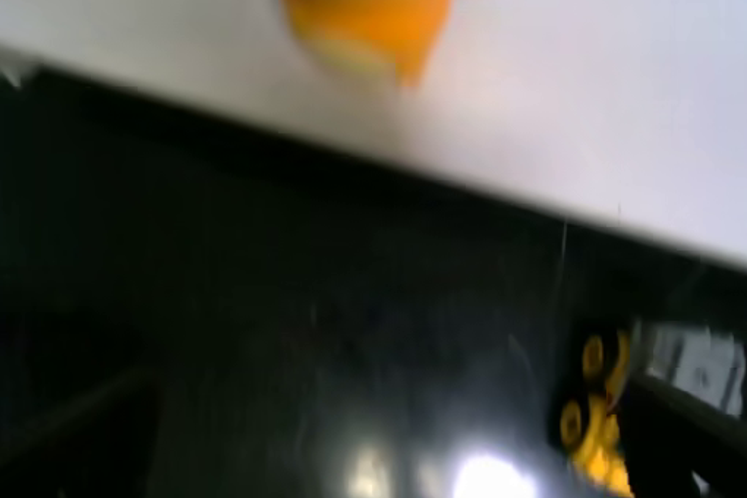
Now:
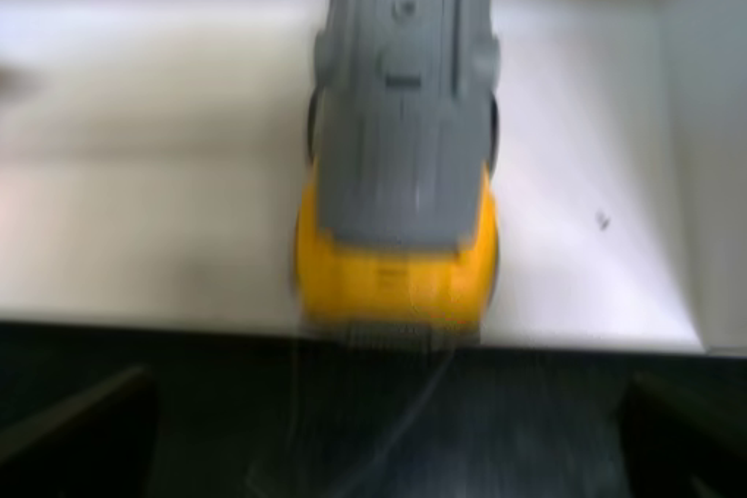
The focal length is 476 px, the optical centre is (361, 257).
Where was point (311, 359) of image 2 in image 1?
[576, 258]
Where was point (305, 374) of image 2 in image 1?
[568, 269]
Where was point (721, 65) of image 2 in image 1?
out of view
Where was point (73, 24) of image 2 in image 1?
out of view
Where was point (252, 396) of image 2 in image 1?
[521, 276]
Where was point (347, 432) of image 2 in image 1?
[594, 324]
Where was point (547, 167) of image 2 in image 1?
out of view
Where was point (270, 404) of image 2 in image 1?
[534, 287]
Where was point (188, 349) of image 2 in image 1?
[471, 224]
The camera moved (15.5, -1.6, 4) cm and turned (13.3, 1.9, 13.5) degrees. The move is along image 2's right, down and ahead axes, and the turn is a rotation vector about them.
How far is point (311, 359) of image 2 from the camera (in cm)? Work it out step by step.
In image 1: (576, 258)
Lens distortion: small
Corrected for the turn = (576, 258) rotated by (-13.3, -1.9, -13.5) degrees = (568, 319)
Parallax in x = 568 − 311 = 257 px
Pixels from centre = 568 − 361 = 207 px
Depth = (focal length × move right − pixels from centre × move ahead) / parallax = (476 × 15.5 − 207 × 4) / 257 = (7378 − 828) / 257 = 6550 / 257 = 25.5 cm
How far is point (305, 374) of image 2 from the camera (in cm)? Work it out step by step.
In image 1: (568, 269)
Lens distortion: small
Corrected for the turn = (568, 269) rotated by (-13.3, -1.9, -13.5) degrees = (564, 332)
Parallax in x = 564 − 305 = 259 px
Pixels from centre = 564 − 361 = 203 px
Depth = (focal length × move right − pixels from centre × move ahead) / parallax = (476 × 15.5 − 203 × 4) / 259 = (7378 − 812) / 259 = 6566 / 259 = 25.4 cm
